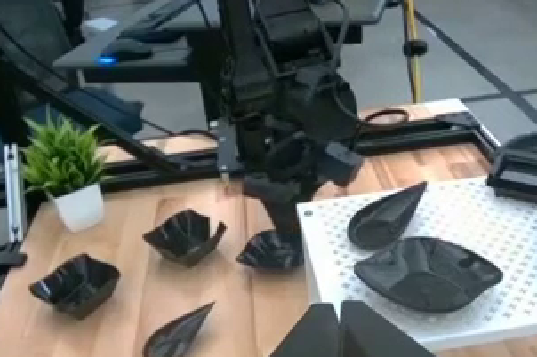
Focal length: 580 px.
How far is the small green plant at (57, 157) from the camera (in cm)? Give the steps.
Actual size ≈ 10.1 cm
Opposite edges: (25, 157), (102, 157)
Size in pixels = 102 - 25 = 77 px
Depth = focal length × actual size / size in pixels = 580 × 10.1 / 77 = 76.1 cm
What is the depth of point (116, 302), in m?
0.702
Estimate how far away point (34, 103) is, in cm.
85.1
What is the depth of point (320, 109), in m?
0.599
